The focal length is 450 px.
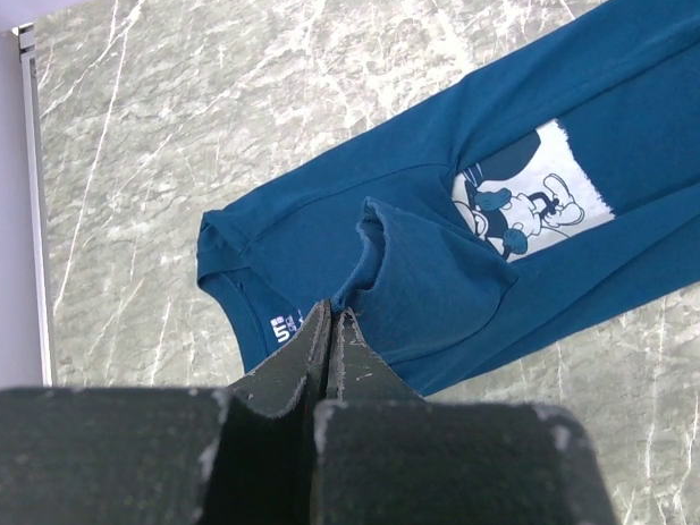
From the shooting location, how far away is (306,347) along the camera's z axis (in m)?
0.103

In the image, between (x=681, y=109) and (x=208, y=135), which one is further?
(x=208, y=135)

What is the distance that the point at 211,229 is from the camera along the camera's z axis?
0.424m

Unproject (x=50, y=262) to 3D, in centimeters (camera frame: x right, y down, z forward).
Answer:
(-31.9, 0.0, 47.0)

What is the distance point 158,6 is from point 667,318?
1.994 feet

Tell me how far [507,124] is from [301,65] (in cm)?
21.7

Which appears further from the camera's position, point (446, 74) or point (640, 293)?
point (446, 74)

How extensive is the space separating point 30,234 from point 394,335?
19.66 inches

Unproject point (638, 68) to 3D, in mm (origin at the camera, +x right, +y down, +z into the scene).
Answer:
(257, -173, 389)

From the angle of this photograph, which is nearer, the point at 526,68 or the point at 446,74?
the point at 526,68

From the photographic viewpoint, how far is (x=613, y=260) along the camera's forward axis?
0.352 meters

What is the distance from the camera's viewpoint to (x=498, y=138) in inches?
15.73

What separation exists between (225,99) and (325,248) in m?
0.203

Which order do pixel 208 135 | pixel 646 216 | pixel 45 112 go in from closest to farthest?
1. pixel 646 216
2. pixel 208 135
3. pixel 45 112

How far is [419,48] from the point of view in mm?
439

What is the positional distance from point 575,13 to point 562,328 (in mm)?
300

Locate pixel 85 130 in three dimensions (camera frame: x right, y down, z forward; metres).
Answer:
(-0.295, -0.147, 0.494)

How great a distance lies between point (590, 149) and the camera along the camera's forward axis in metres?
0.388

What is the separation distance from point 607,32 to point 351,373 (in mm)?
454

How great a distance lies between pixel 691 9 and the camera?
1.266 feet

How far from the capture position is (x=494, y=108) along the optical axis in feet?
1.318

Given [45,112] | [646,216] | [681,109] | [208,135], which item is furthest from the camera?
[45,112]

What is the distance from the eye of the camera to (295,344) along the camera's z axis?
0.349ft
